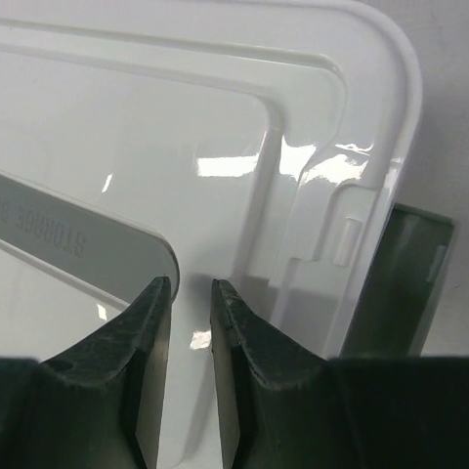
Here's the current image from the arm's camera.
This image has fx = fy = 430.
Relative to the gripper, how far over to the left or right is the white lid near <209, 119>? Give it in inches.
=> Right by 0.3 inches
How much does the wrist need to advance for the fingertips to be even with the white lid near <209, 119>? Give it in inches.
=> 1.9 inches
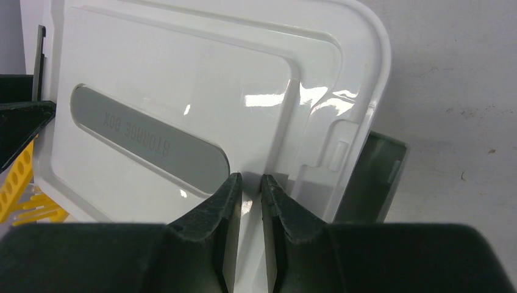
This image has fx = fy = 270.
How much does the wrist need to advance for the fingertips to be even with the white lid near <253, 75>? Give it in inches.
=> 1.7 inches
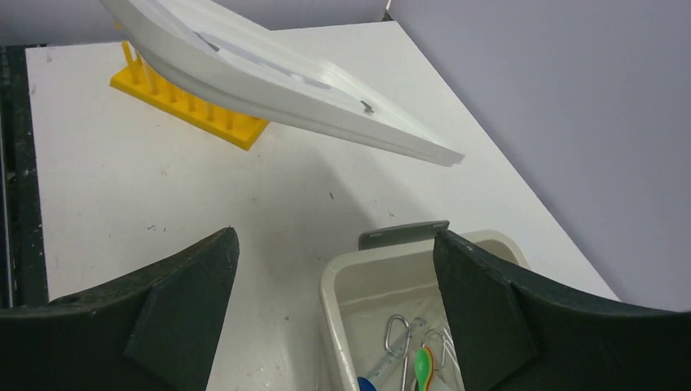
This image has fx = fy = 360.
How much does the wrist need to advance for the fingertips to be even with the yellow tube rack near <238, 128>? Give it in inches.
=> 13.3 inches
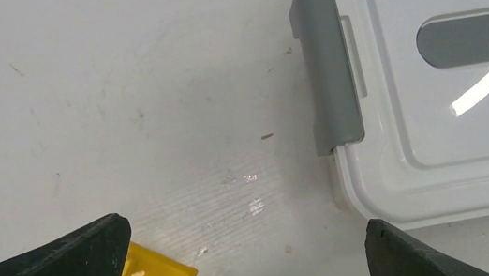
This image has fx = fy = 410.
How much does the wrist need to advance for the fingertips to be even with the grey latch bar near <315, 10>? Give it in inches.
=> 6.3 inches
